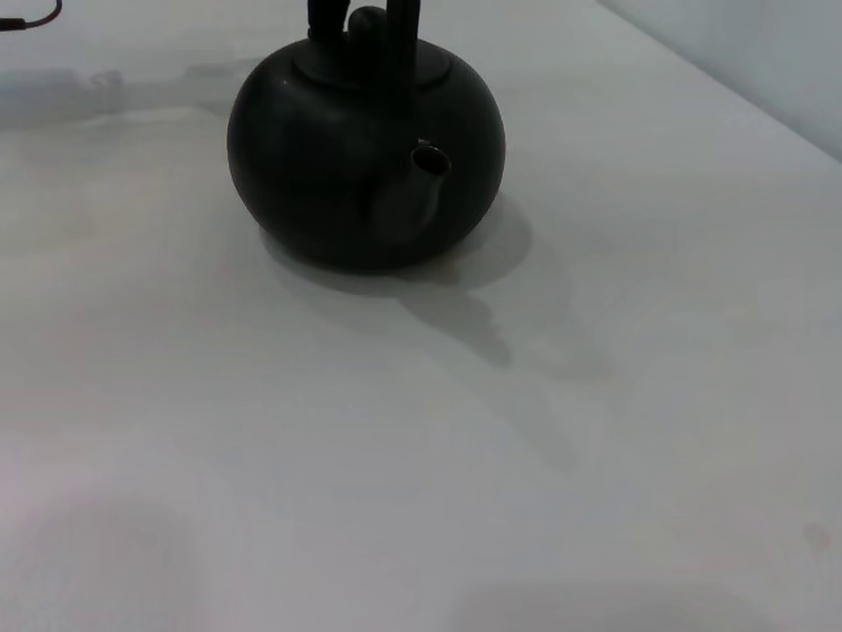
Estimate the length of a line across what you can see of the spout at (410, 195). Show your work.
Real span ≈ 2.1 cm
Edges: (393, 181), (434, 214)
Span in the image = sqrt((434 - 393)^2 + (214 - 181)^2) = 53 px
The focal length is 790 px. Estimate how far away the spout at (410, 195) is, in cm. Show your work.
Depth = focal length * real span / span in the image = 790 * 2.1 / 53 = 31.3 cm
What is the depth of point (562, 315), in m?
0.351
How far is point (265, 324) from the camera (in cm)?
33.4
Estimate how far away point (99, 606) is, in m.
0.230
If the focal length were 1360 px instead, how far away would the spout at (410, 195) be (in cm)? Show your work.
Depth = focal length * real span / span in the image = 1360 * 2.1 / 53 = 53.9 cm
